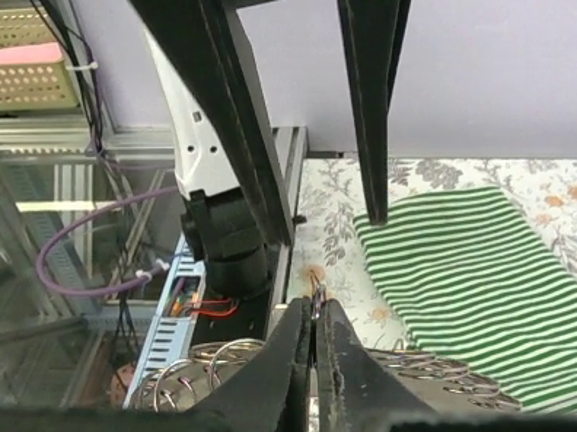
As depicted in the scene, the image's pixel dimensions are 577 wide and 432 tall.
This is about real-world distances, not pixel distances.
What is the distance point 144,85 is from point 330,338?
0.753 meters

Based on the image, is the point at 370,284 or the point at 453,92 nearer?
the point at 370,284

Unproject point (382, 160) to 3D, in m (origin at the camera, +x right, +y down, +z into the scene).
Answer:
(0.025, -0.014, 0.150)

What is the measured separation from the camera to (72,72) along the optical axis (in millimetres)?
781

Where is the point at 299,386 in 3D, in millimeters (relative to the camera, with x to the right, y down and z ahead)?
(2, 27, 90)

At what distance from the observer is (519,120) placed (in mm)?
781

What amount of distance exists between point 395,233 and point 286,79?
0.290 metres

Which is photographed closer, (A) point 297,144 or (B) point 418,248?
(B) point 418,248

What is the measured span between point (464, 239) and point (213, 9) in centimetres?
53.1

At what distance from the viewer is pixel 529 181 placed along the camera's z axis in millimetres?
702

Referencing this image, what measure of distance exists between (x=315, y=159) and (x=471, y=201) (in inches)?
8.68

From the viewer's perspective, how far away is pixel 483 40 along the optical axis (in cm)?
71.5

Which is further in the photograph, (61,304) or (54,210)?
(54,210)

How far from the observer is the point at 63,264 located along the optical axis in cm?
66.3

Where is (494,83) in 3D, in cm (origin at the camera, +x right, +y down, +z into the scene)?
(27.5, -17.7, 75.1)

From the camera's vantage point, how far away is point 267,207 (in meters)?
0.154

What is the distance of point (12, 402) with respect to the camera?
52.5 centimetres

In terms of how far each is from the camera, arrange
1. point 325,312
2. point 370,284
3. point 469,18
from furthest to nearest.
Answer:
point 469,18 > point 370,284 > point 325,312

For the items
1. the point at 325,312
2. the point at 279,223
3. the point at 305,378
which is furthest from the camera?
the point at 279,223

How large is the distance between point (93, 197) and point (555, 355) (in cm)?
57.7

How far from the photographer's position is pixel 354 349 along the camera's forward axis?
104 mm

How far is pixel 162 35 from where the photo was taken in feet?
0.431

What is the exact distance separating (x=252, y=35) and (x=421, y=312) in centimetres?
42.0
